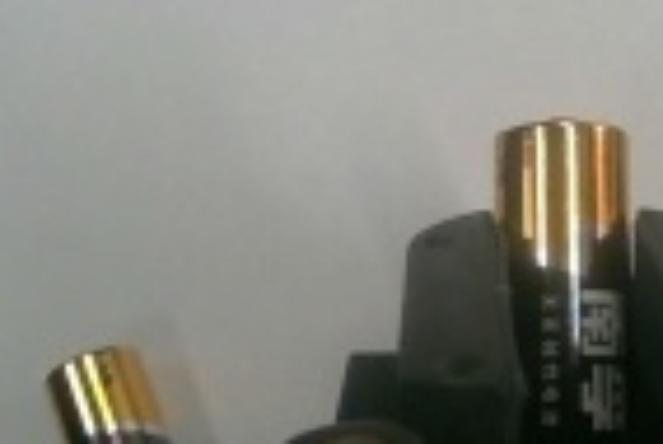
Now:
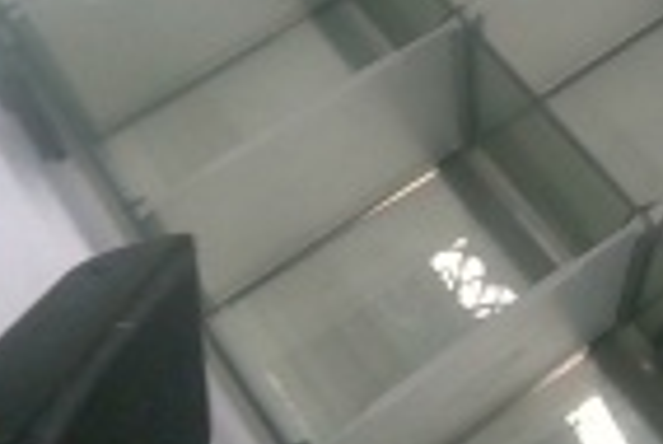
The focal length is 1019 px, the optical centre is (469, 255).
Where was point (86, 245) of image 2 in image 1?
out of view
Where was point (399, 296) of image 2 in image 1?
out of view
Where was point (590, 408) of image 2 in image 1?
out of view
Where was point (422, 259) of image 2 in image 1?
out of view
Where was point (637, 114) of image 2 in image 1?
out of view
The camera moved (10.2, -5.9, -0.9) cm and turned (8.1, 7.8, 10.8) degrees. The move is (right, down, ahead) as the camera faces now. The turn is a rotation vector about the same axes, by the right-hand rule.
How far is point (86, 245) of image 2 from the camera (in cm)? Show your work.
Match in image 1: out of view, so can't triangulate
Estimated depth ≈ 20.3 cm
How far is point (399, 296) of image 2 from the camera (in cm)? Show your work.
Match in image 1: out of view, so can't triangulate
Estimated depth ≈ 19.5 cm
